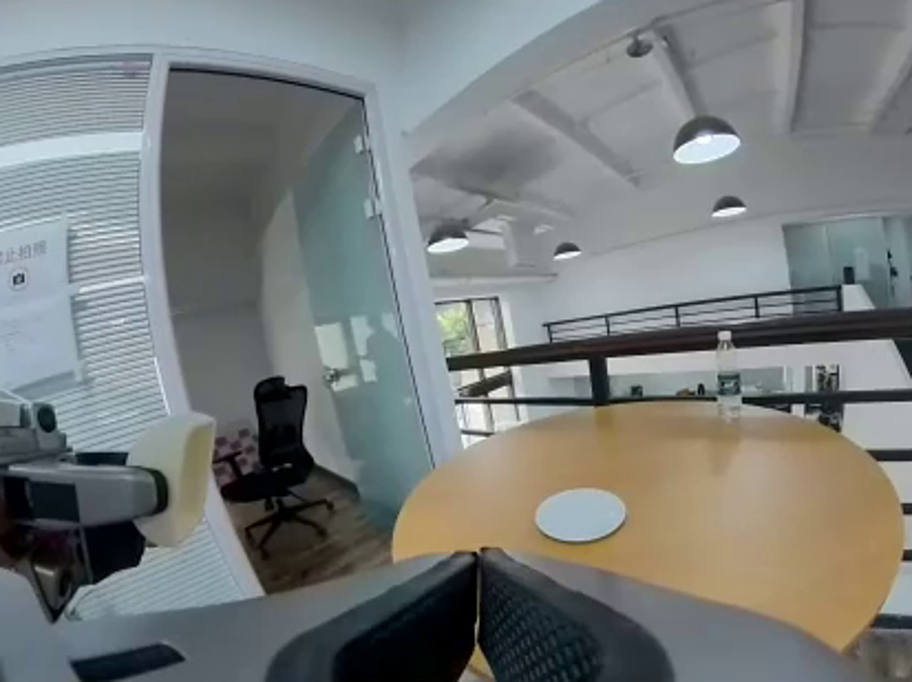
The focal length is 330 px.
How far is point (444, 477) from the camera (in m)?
0.84
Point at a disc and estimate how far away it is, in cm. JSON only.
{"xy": [579, 513], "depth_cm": 54.7}
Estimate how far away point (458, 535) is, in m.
0.57
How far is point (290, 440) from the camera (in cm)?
222.3
